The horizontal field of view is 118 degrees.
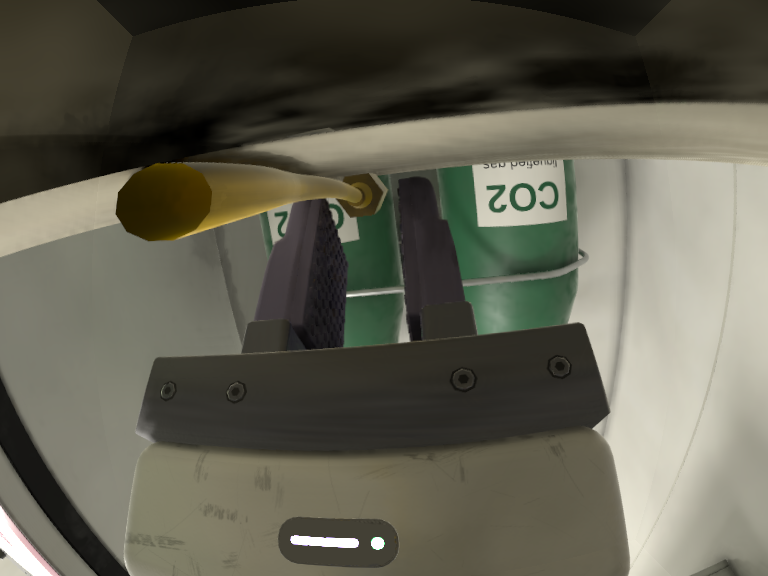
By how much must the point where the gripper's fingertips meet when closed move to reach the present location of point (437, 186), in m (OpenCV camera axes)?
(0.111, -0.181, 0.589)

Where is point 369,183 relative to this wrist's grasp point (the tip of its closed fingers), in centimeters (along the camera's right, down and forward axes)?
(0.0, -1.0, -1.9)

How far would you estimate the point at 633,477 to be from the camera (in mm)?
656

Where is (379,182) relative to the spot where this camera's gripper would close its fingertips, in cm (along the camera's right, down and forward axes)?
(0.3, -1.3, -0.9)

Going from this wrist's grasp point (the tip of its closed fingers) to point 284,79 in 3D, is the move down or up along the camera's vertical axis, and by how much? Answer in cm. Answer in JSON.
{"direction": "up", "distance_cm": 2.7}

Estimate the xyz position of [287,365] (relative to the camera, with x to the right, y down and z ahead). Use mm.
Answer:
(-19, 15, 69)

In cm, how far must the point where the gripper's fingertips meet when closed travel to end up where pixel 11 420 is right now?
44.8

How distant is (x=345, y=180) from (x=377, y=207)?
0.043 ft

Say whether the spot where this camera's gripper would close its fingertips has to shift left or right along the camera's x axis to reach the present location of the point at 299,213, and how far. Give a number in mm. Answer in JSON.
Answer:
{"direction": "left", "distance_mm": 21}

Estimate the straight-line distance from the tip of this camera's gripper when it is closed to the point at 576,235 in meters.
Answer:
0.487

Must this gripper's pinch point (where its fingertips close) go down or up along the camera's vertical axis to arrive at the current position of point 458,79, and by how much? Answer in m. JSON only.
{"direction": "up", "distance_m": 0.039}

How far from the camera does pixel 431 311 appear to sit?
0.257ft

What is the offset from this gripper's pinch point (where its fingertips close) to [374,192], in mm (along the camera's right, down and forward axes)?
(2, -7, -18)

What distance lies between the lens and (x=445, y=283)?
3.31 inches

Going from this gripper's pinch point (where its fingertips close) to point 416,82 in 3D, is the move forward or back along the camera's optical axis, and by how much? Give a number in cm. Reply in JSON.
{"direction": "back", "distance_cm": 3.4}

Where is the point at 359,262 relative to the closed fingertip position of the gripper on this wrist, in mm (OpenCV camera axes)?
(-30, -15, 401)

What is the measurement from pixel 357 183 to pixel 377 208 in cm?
1.1

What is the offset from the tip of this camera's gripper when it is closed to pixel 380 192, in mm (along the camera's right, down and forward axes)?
(4, -7, -19)

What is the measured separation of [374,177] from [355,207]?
15mm

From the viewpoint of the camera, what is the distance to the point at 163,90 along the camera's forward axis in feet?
0.197
